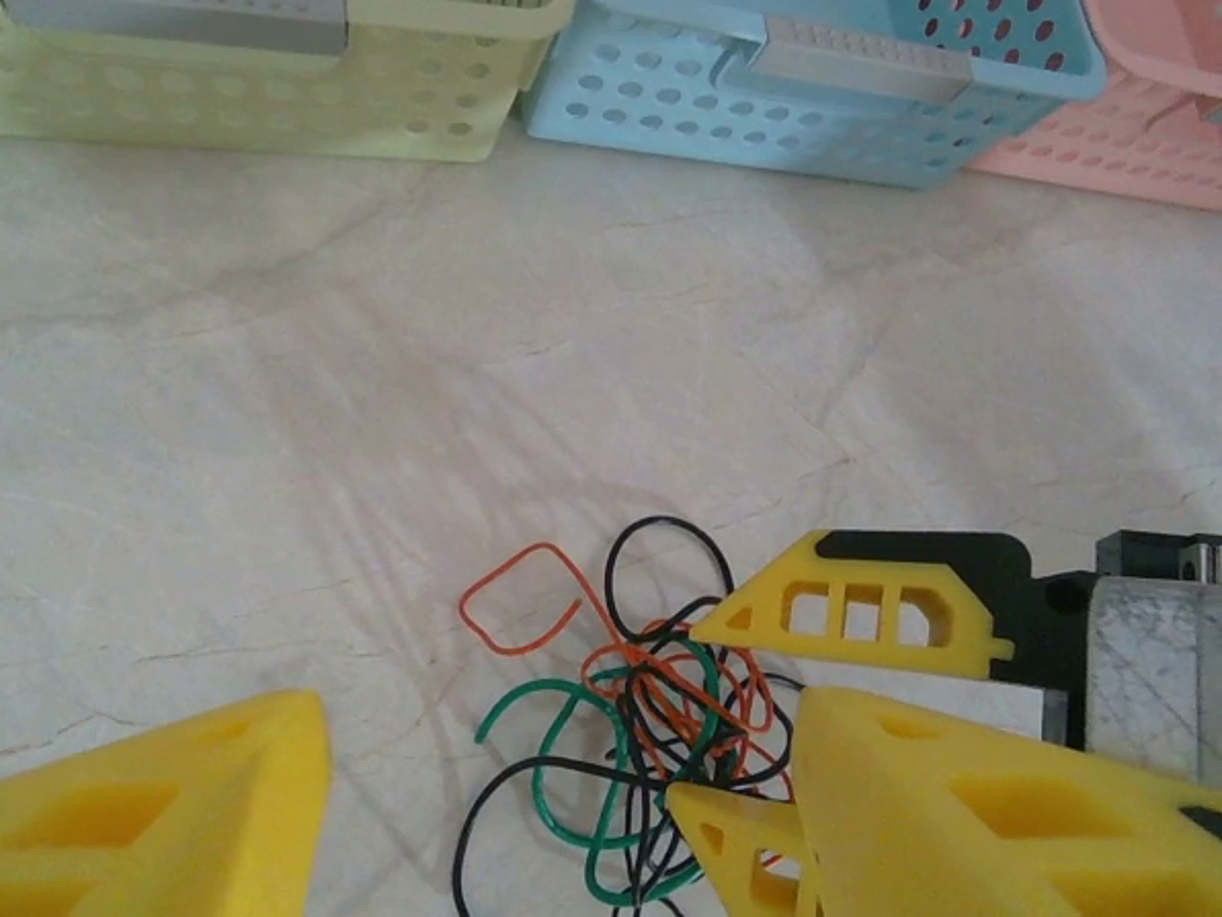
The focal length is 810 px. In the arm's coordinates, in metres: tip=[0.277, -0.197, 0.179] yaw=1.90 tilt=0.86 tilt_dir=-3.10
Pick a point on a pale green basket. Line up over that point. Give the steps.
Pale green basket: pixel (454, 13)
Going straight down, the gripper lands at: (389, 731)
Gap right in the picture ≈ -0.005 m (measured in the arm's xy plane; from this camera angle, the point appears right of the landing spot)
Gap up in the picture ≈ 0.181 m
Picture right, in the arm's axes = (cos(yaw), sin(yaw)) = (cos(1.90), sin(1.90)) = (-0.323, 0.946)
Picture up, in the arm's axes = (-sin(yaw), cos(yaw)) = (-0.946, -0.323)
Move = gap right × picture right + gap up × picture up = -0.005 × (-0.323, 0.946) + 0.181 × (-0.946, -0.323) = (-0.170, -0.063) m
Goal = tip + move = (0.277, -0.197) + (-0.170, -0.063) = (0.107, -0.260) m
Length of the move = √((-0.170)² + (-0.063)²) = 0.181 m
Lined up already (within 0.02 m)? 0.181 ≥ 0.02, so no
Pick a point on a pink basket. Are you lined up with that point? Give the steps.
Pink basket: pixel (1147, 142)
Going straight down, the gripper lands at: (389, 731)
Gap right in the picture ≈ 0.303 m
Gap up in the picture ≈ 0.236 m
Picture right, in the arm's axes = (cos(yaw), sin(yaw)) = (cos(1.90), sin(1.90)) = (-0.323, 0.946)
Picture up, in the arm's axes = (-sin(yaw), cos(yaw)) = (-0.946, -0.323)
Move = gap right × picture right + gap up × picture up = 0.303 × (-0.323, 0.946) + 0.236 × (-0.946, -0.323) = (-0.321, 0.210) m
Goal = tip + move = (0.277, -0.197) + (-0.321, 0.210) = (-0.044, 0.013) m
Length of the move = √((-0.321)² + 0.210²) = 0.384 m
Lined up (within 0.02 m)? 0.384 ≥ 0.02, so no
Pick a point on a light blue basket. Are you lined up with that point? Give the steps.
Light blue basket: pixel (868, 56)
Going straight down, the gripper lands at: (389, 731)
Gap right in the picture ≈ 0.126 m
Gap up in the picture ≈ 0.200 m
Picture right, in the arm's axes = (cos(yaw), sin(yaw)) = (cos(1.90), sin(1.90)) = (-0.323, 0.946)
Picture up, in the arm's axes = (-sin(yaw), cos(yaw)) = (-0.946, -0.323)
Move = gap right × picture right + gap up × picture up = 0.126 × (-0.323, 0.946) + 0.200 × (-0.946, -0.323) = (-0.230, 0.055) m
Goal = tip + move = (0.277, -0.197) + (-0.230, 0.055) = (0.047, -0.142) m
Length of the move = √((-0.230)² + 0.055²) = 0.236 m
Lined up (within 0.02 m)? 0.236 ≥ 0.02, so no
